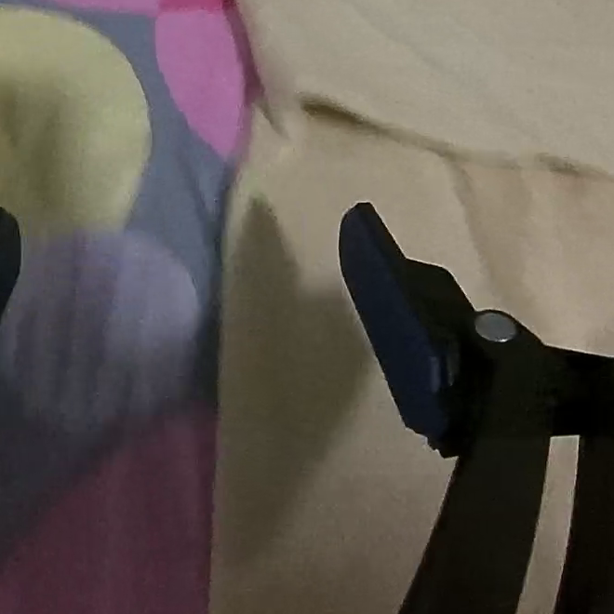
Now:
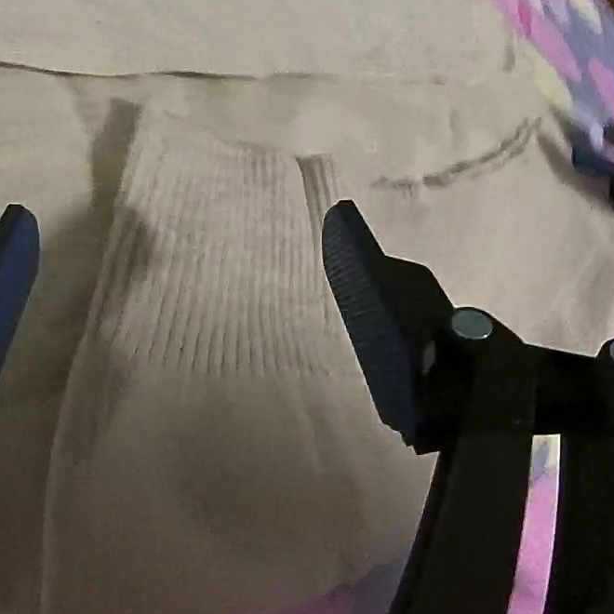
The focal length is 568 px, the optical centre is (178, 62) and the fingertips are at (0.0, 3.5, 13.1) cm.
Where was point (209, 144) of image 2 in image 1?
[570, 243]
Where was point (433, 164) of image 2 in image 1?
out of view
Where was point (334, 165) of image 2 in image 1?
out of view
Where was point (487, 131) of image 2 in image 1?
out of view
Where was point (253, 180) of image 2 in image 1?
[604, 284]
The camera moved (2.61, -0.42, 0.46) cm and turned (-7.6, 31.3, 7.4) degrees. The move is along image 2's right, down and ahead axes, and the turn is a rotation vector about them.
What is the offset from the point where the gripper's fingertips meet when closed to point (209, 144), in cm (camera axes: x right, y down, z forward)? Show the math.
In image 1: (570, 243)
Lens distortion: too large to triangulate
Estimated depth ≈ 18.6 cm
Right of the camera = (x - centre x) · depth / focal length = (209 - 178) · 18.6 / 568 = 1.0 cm
Down from the camera = (y - centre y) · depth / focal length = (144 - 62) · 18.6 / 568 = 2.7 cm
From the fingertips = (right, down, depth) - fingertips = (1.0, 2.7, 18.6) - (0.0, 3.5, 13.1) = (1.0, -0.8, 5.5) cm
Would closing now pinch that exact spot? no
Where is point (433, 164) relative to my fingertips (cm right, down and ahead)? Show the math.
In image 1: out of view, so can't triangulate
Estimated depth ≈ 25.3 cm
Right of the camera ≈ 12.4 cm
Down from the camera ≈ 4.9 cm
From the fingertips = (right, down, depth) - fingertips = (12.4, 4.9, 25.3) - (0.0, 3.5, 13.1) = (12.4, 1.4, 12.2) cm
Would closing now pinch that exact spot? no
